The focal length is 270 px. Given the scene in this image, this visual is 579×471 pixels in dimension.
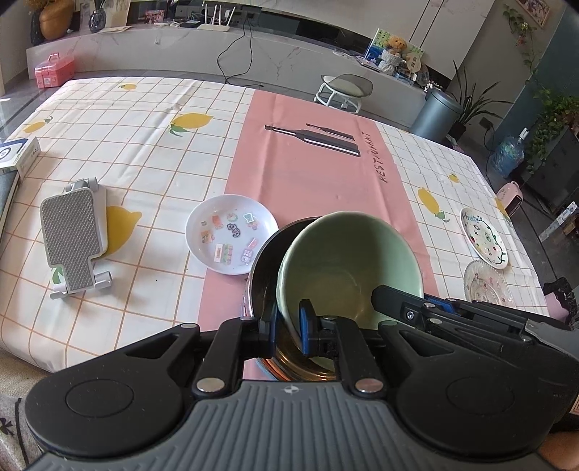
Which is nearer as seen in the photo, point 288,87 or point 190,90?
point 190,90

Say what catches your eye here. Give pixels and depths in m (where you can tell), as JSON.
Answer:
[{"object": "grey phone stand", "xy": [72, 236], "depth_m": 0.191}, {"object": "pale green bowl", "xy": [344, 261], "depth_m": 0.179}, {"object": "steel bowl", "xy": [263, 268], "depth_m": 0.166}, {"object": "clear glass plate", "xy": [486, 283]}, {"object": "box", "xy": [18, 155]}]

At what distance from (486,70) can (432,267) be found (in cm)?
227.5

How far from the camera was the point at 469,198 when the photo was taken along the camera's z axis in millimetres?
524

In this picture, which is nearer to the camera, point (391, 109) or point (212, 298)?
point (212, 298)

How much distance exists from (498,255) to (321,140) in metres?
0.416

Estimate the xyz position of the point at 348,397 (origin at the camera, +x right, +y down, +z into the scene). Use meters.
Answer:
(0.014, 0.037, 0.055)

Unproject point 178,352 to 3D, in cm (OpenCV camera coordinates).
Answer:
(-3.4, 3.4, 7.3)

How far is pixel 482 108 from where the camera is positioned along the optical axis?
1683mm

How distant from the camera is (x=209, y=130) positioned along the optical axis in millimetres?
394

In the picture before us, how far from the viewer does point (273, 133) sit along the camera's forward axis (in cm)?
43.1

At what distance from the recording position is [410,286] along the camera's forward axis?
0.165 meters

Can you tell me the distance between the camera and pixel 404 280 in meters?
0.168

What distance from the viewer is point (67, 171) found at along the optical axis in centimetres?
27.2

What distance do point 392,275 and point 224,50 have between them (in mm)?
1716

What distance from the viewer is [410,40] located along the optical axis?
1.394 metres

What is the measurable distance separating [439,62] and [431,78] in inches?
6.35

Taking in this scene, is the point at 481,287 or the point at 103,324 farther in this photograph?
the point at 481,287
